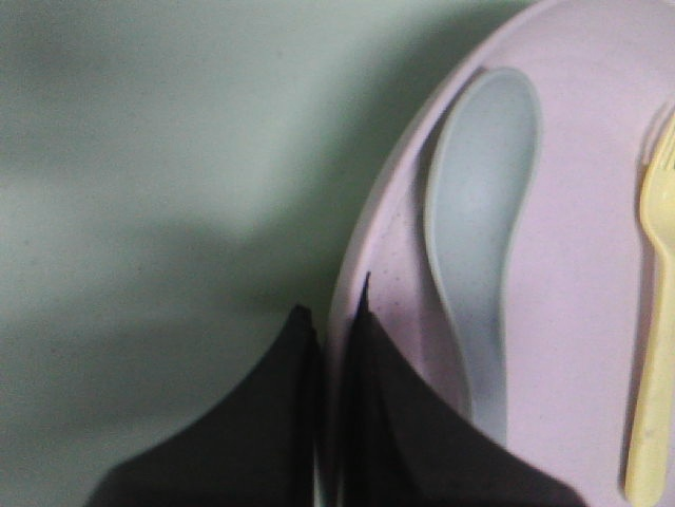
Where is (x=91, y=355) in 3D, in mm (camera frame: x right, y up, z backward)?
(-56, -28, -118)

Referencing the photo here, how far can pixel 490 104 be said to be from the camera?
0.501 feet

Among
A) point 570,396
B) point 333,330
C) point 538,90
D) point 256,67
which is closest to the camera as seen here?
point 333,330

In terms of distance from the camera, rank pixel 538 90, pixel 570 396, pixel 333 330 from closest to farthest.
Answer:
pixel 333 330 < pixel 538 90 < pixel 570 396

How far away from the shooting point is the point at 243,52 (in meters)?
0.137

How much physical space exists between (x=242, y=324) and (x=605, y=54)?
0.486 feet

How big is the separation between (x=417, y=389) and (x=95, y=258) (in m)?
0.078

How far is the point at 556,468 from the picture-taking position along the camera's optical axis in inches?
7.70

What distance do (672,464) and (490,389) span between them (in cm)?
11.3

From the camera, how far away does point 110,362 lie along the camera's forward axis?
4.72 inches

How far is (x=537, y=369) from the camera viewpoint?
186 mm

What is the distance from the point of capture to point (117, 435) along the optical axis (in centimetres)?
12.1

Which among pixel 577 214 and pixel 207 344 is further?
pixel 577 214

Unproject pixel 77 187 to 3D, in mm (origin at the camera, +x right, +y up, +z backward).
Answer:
(-59, 10, -117)

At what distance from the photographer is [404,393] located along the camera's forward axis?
8.5cm

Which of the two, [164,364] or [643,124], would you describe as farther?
[643,124]

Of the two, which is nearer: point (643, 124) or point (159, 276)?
point (159, 276)

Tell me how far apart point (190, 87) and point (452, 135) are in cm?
7.3

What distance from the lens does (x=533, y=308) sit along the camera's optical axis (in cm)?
18.3

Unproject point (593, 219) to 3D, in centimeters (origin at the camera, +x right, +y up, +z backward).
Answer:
(9.5, 0.4, -19.4)

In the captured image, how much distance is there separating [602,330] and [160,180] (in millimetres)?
172

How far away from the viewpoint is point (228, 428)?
0.234 ft

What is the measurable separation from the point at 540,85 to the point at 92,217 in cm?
14.0
